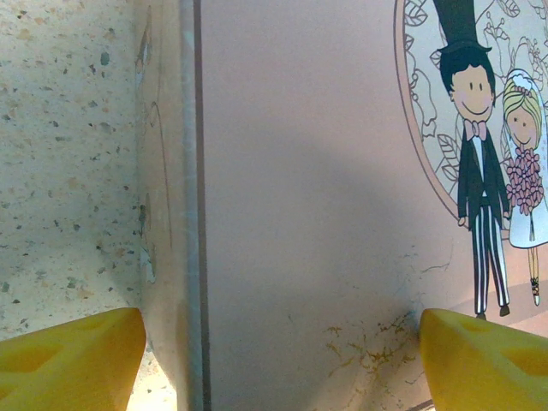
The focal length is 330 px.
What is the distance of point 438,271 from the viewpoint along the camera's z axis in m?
0.10

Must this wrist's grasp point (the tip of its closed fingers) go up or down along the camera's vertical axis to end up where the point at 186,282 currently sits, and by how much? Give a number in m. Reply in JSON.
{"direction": "up", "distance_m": 0.019}

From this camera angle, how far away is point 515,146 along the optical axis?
12.3cm

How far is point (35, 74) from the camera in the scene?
0.403 ft

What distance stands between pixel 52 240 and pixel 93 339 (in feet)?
0.22

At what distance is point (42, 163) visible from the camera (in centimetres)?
12.2

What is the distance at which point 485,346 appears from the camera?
2.68 inches

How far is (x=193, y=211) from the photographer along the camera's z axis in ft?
0.21

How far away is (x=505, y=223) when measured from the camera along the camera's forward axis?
118 millimetres

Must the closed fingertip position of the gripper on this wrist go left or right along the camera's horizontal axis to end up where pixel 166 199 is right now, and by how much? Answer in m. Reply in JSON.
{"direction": "left", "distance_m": 0.026}

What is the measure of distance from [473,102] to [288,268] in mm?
90

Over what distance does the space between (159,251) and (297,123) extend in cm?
4.8

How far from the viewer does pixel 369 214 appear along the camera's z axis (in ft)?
0.28

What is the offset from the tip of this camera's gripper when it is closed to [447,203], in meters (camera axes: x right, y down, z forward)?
(0.052, -0.035, 0.008)

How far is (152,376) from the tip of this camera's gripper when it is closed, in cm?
7.5

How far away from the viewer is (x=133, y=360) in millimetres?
89

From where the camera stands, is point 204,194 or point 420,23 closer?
point 204,194

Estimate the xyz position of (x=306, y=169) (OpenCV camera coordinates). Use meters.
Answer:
(0.007, -0.008, 0.076)

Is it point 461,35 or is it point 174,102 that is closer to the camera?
point 174,102

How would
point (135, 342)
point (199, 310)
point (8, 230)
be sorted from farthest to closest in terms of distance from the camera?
point (8, 230) > point (135, 342) > point (199, 310)

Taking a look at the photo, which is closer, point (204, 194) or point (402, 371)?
point (204, 194)

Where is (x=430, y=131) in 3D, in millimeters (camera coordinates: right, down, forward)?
(47, -22, 99)

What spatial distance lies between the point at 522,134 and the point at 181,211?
13.2 centimetres

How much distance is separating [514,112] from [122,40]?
0.16 m

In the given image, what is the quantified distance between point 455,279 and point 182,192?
86 mm

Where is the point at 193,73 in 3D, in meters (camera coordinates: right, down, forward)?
(-0.016, -0.026, 0.065)

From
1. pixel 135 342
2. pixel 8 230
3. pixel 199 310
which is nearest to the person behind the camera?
pixel 199 310
